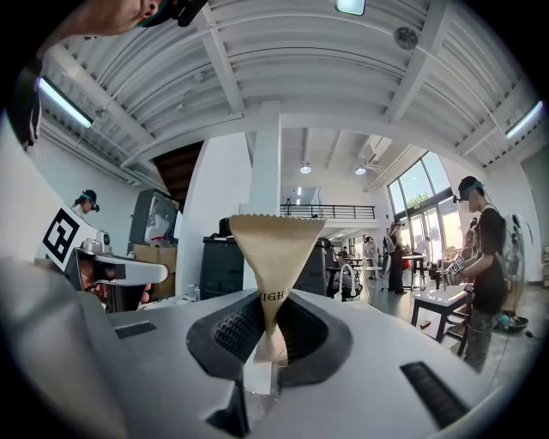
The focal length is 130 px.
Seen from the camera, of the spot at pixel x=245, y=224 and the spot at pixel x=316, y=254 the further one is the spot at pixel x=316, y=254.
Of the spot at pixel x=283, y=123 and the tan paper packet at x=273, y=249, the one nearer the lens is the tan paper packet at x=273, y=249.
The estimated depth of the spot at pixel x=340, y=274 from the camera is 80.0cm.
From the viewpoint of this photo, the spot at pixel x=291, y=266 is 8.6cm away.
Of the spot at pixel x=347, y=243 and the spot at pixel x=274, y=309, nearest the camera position is the spot at pixel x=274, y=309.
